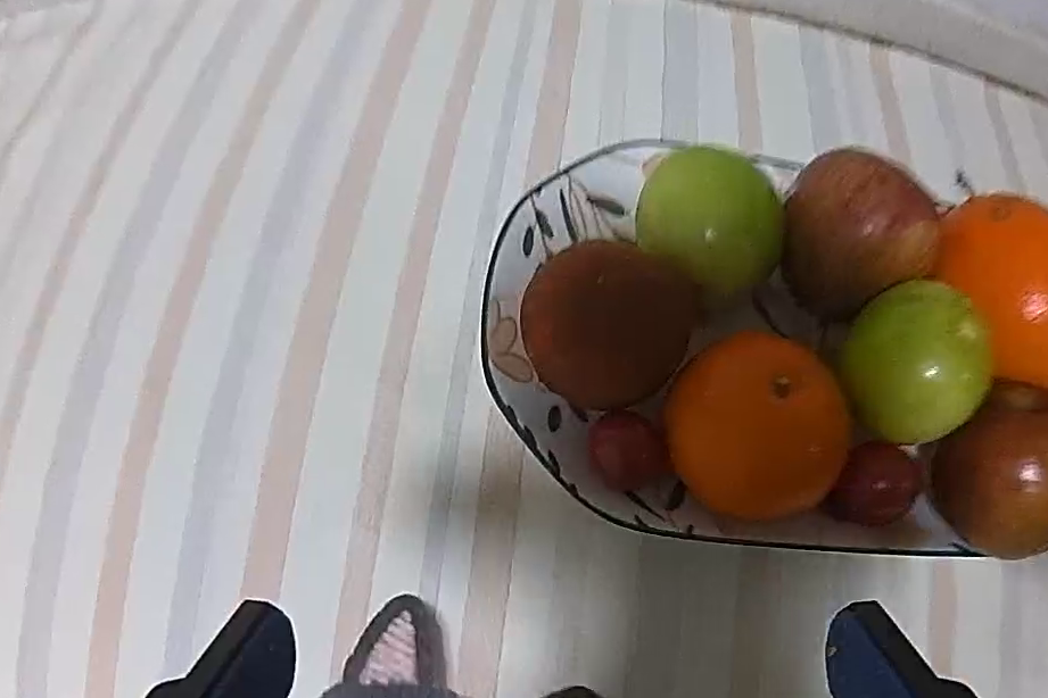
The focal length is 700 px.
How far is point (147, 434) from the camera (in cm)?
24.1
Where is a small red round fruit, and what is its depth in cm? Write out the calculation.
Pixel: (630, 454)
Endpoints: (616, 410), (638, 488)
Span in the image = √((638 - 616)² + (488 - 410)²) = 81 px
Real span ≈ 2.6 cm
Distance = focal length · real span / span in the image = 700 · 2.6 / 81 = 22.5 cm
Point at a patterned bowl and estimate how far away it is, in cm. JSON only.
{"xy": [586, 202], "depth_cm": 26.1}
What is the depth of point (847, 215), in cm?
21.7
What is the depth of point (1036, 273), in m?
0.203
